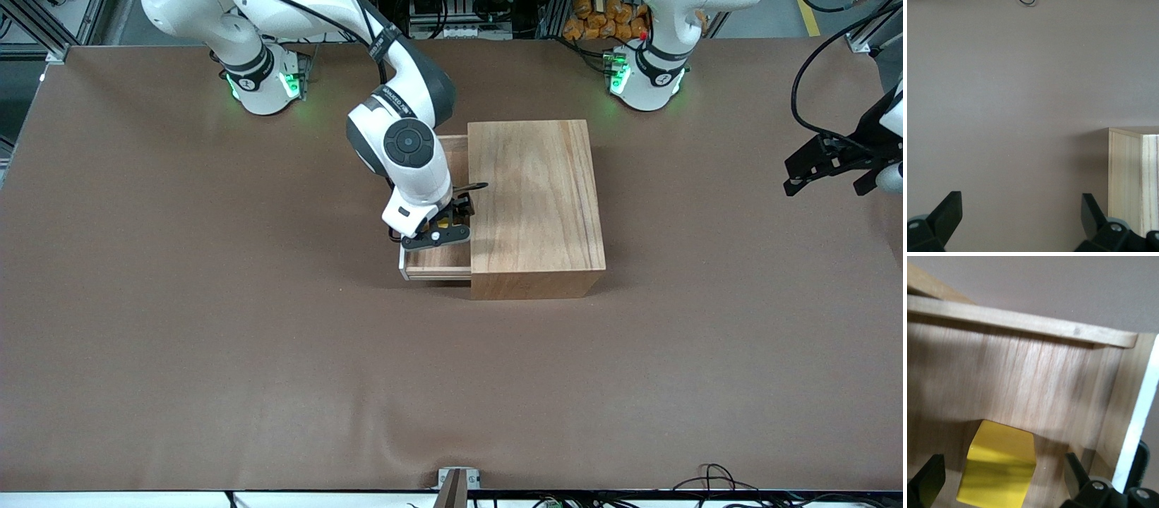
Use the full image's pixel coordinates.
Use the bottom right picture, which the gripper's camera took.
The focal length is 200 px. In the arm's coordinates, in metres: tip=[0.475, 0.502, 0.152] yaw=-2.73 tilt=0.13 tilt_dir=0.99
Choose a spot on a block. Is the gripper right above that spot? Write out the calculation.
Block: at (998, 471)
Going straight down, the gripper lands at: (1004, 456)
Error right in the picture: about -0.001 m
Error up in the picture: about 0.003 m
Picture right, in the arm's axes = (cos(yaw), sin(yaw)) = (cos(-2.73), sin(-2.73)) = (-0.916, -0.400)
Picture up, in the arm's axes = (-sin(yaw), cos(yaw)) = (0.400, -0.916)
Move = error right * picture right + error up * picture up = -0.001 * (-0.916, -0.400) + 0.003 * (0.400, -0.916) = (0.002, -0.002) m
Goal = tip + move = (0.475, 0.502) + (0.002, -0.002) = (0.477, 0.500) m
Length of the move = sqrt(0.002^2 + (-0.002)^2) = 0.003 m
Lined up (within 0.02 m)? 0.003 < 0.02, so yes
